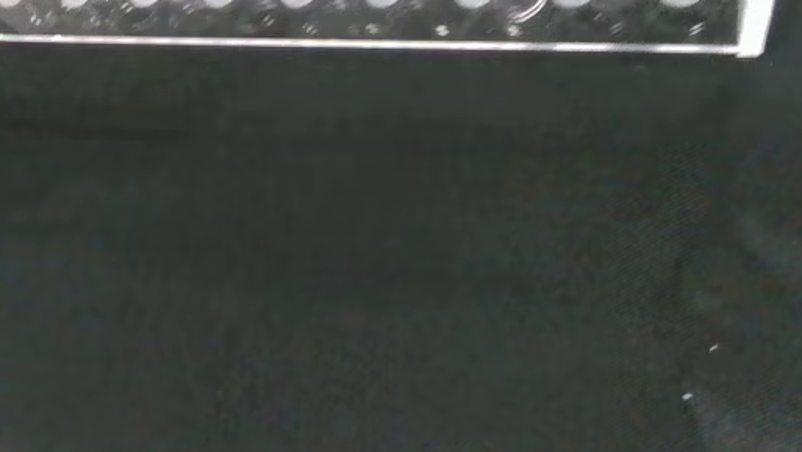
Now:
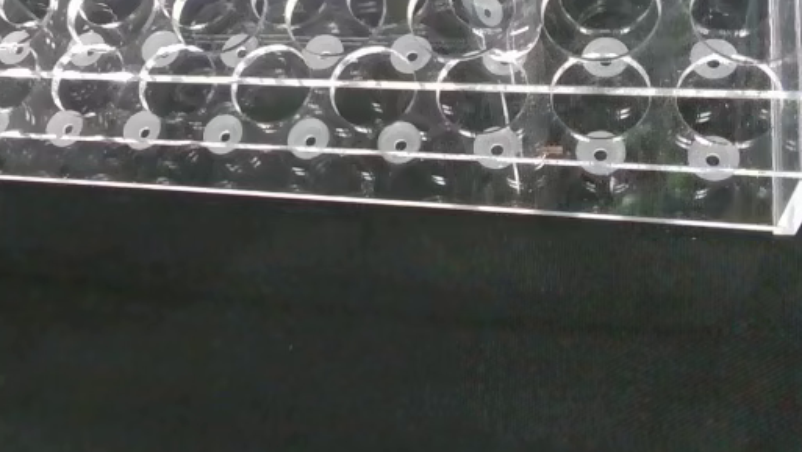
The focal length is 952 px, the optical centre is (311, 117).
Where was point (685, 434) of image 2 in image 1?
[641, 242]
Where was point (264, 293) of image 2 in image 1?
[262, 133]
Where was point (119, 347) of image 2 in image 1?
[134, 186]
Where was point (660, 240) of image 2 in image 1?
[627, 67]
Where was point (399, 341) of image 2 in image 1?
[383, 171]
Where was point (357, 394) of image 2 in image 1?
[345, 219]
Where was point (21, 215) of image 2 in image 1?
[42, 71]
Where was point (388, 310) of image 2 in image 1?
[373, 143]
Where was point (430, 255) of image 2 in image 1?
[412, 92]
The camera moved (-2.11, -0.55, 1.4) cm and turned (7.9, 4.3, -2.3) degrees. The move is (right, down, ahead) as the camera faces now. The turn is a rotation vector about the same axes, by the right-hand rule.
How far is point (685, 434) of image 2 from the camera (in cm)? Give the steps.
Same point in image 1: (641, 242)
Lens distortion: small
Corrected for the turn = (641, 242) rotated by (-7.9, -4.3, 2.3) degrees = (563, 386)
Parallax in x = 563 − 685 = -122 px
Pixels from centre = 563 − 311 = 252 px
Depth = (focal length × move right − pixels from centre × move ahead) / parallax = (952 × (-2.11) − 252 × 1.4) / (-122) = (-2008.72 − 352.8) / (-122) = -2361.52 / (-122) = 19.4 cm
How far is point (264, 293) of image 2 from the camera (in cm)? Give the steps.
Same point in image 1: (262, 133)
Lens distortion: small
Corrected for the turn = (262, 133) rotated by (-7.9, -4.3, 2.3) degrees = (186, 263)
Parallax in x = 186 − 264 = -78 px
Pixels from centre = 186 − 311 = -125 px
Depth = (focal length × move right − pixels from centre × move ahead) / parallax = (952 × (-2.11) − (-125) × 1.4) / (-78) = (-2008.72 − (-175)) / (-78) = -1833.72 / (-78) = 23.5 cm
